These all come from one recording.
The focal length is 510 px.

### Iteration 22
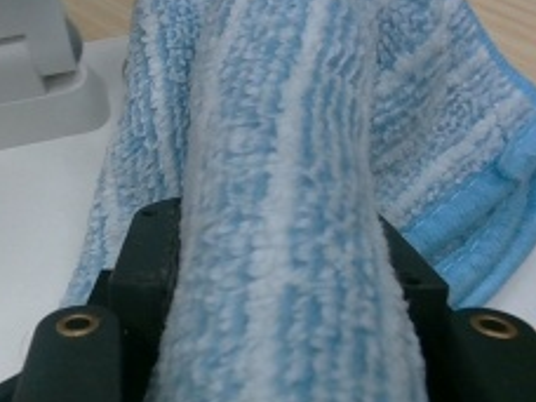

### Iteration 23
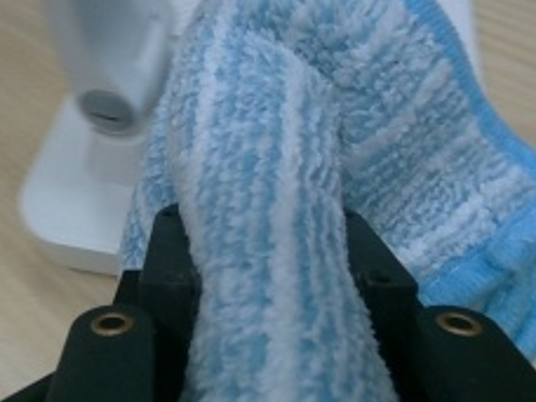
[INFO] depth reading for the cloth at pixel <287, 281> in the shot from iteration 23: 6.8 cm
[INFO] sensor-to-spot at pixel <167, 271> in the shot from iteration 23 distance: 7.4 cm
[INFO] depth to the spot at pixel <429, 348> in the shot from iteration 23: 6.9 cm
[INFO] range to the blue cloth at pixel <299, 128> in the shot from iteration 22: 8.1 cm
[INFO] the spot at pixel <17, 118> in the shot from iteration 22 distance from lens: 15.1 cm
